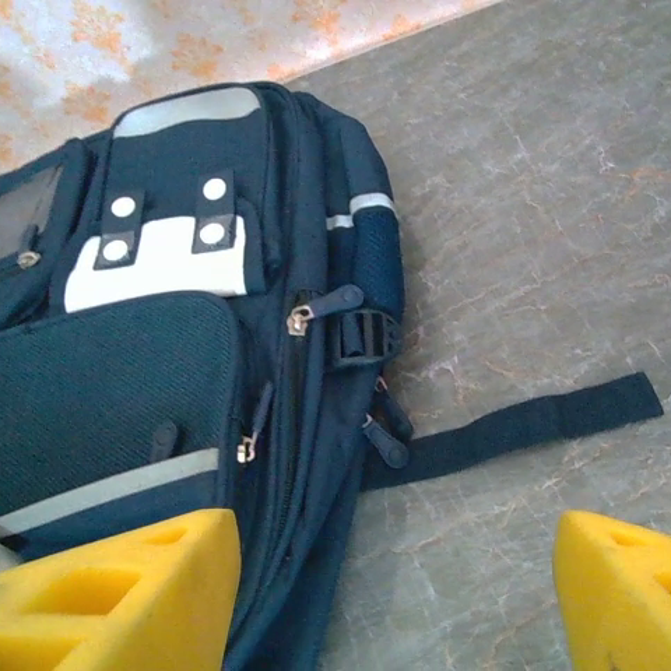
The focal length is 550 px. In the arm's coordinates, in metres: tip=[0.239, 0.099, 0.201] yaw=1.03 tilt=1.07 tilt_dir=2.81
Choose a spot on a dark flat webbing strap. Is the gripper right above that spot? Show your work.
Dark flat webbing strap: pixel (530, 422)
Where the gripper would land: (547, 624)
Error right in the image ≈ 0.005 m (measured in the arm's xy plane; from this camera angle, the point appears left of the landing spot)
Error up in the image ≈ 0.094 m
Image right, in the arm's axes = (cos(yaw), sin(yaw)) = (cos(1.03), sin(1.03)) = (0.515, 0.857)
Image up, in the arm's axes = (-sin(yaw), cos(yaw)) = (-0.857, 0.515)
Move = error right × image right + error up × image up = 0.005 × (0.515, 0.857) + 0.094 × (-0.857, 0.515) = (-0.078, 0.053) m
Target = tip + move = (0.239, 0.099) + (-0.078, 0.053) = (0.161, 0.152) m
Length of the move = √((-0.078)² + 0.053²) = 0.094 m
Lined up (within 0.02 m)? 0.094 ≥ 0.02, so no
